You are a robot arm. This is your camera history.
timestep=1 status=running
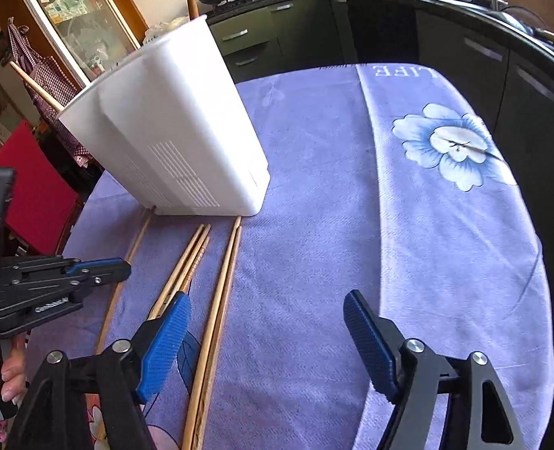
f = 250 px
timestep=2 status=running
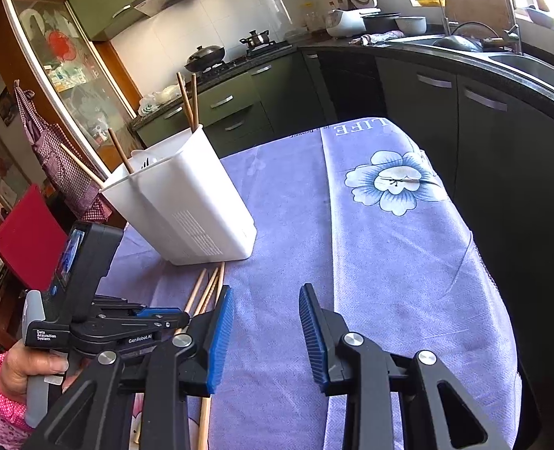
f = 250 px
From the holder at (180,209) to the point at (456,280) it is 11.1 in.
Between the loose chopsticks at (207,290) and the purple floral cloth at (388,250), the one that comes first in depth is the purple floral cloth.
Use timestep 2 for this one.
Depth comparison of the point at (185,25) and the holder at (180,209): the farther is the point at (185,25).
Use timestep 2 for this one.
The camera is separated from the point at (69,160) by 36.9 in.
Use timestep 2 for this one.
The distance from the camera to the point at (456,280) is 7.3 in.
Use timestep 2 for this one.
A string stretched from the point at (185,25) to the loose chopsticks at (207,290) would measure 87.3 in.
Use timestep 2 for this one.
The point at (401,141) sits 14.2 in from the camera.
